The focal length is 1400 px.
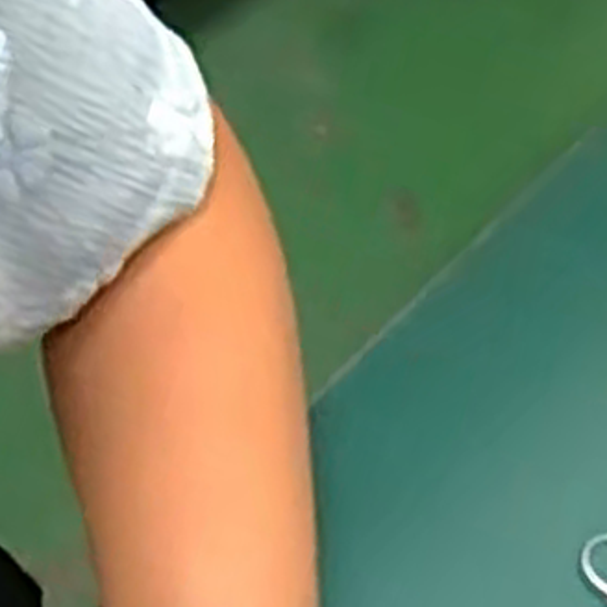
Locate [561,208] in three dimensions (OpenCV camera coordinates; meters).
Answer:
(0.100, -0.037, 0.542)

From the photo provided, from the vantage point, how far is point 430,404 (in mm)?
493

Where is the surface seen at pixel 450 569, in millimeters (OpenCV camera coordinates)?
(47, 85, 465)

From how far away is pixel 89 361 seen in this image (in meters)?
0.365

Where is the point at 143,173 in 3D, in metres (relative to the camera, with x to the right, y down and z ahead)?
(-0.040, -0.033, 0.351)

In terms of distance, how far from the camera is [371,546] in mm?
470

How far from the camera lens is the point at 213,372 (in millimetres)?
362

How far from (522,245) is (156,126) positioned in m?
0.213

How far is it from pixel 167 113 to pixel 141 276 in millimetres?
43

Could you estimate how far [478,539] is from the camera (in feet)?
1.539

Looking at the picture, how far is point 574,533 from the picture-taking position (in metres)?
0.470

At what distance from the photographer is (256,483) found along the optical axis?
14.18 inches

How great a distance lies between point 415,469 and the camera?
0.481 meters

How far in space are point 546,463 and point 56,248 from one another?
8.36 inches

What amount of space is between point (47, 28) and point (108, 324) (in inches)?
3.27

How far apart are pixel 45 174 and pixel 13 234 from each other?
0.051 feet

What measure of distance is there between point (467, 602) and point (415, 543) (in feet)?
0.082

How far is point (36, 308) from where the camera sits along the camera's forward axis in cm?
35.0
